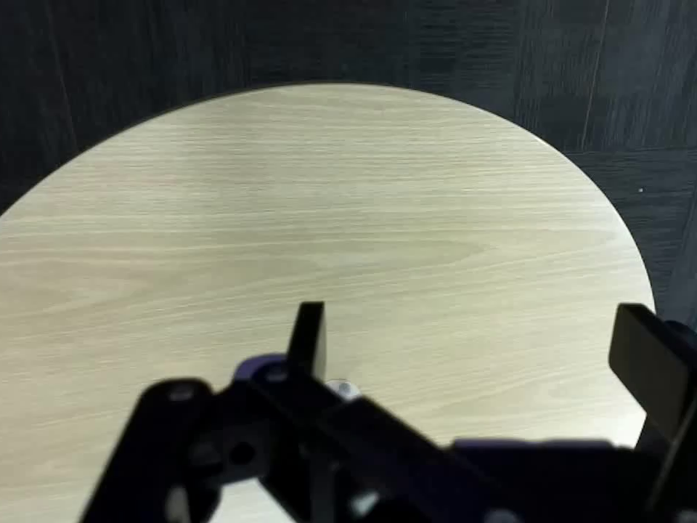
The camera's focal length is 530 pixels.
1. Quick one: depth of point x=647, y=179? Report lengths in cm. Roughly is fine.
Close to 168 cm.
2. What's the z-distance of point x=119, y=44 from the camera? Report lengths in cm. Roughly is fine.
It's 126 cm away.
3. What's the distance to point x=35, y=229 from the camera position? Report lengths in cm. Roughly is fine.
50 cm or so.
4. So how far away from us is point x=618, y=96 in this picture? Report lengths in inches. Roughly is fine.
61 in, roughly.
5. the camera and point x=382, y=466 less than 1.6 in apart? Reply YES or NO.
NO.
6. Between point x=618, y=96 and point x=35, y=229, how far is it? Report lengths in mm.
Looks like 1590 mm.
